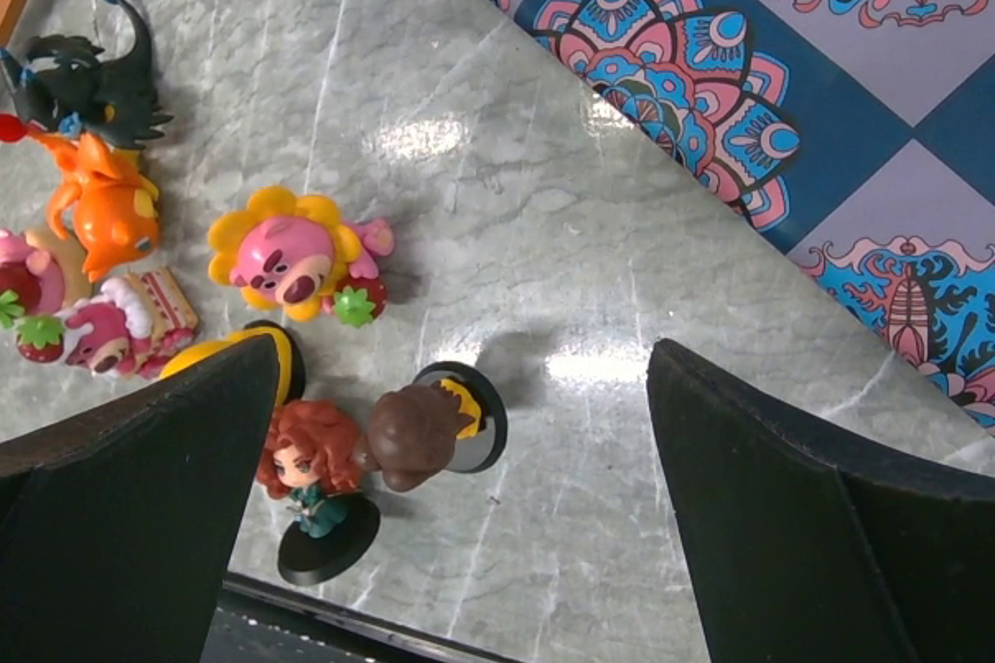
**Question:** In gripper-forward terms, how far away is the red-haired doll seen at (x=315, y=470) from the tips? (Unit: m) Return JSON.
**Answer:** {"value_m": 0.026}

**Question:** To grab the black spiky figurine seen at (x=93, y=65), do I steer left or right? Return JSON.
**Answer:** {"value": "left"}

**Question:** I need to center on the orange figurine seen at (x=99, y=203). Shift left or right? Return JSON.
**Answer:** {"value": "left"}

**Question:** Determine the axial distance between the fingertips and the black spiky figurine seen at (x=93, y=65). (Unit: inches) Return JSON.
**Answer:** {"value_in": 7.4}

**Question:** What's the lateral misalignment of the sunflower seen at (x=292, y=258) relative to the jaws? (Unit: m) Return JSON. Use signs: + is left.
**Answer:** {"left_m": 0.063}

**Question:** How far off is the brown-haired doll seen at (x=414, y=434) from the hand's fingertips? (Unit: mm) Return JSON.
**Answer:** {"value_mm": 68}

